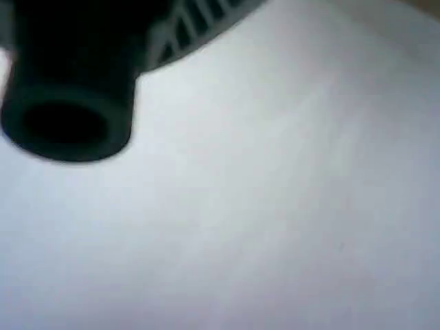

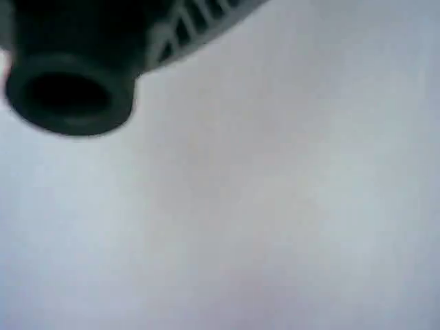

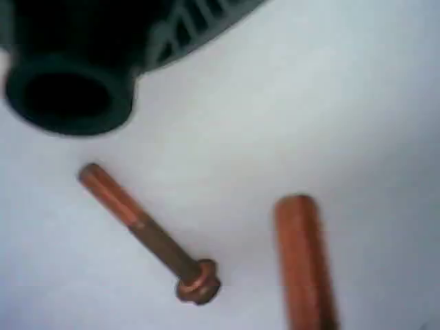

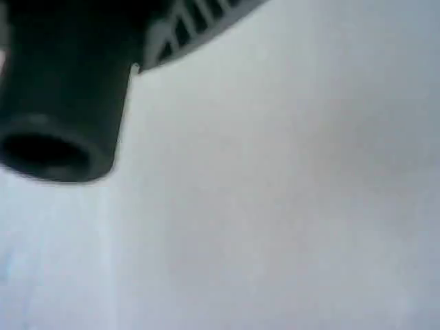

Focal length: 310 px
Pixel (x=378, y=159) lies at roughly 20.5 centimetres from the camera.
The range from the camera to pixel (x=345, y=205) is 20.7 centimetres.
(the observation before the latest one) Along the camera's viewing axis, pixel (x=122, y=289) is 20.6 centimetres out.
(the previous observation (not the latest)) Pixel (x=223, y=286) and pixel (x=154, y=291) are 4.6 centimetres apart.
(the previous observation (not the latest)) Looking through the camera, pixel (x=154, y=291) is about 20.6 centimetres away.
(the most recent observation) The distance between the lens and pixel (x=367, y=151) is 20.6 centimetres.
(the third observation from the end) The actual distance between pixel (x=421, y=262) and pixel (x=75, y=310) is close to 24.9 centimetres.
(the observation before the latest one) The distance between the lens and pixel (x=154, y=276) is 21.1 centimetres.
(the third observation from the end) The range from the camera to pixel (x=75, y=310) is 22.0 centimetres.
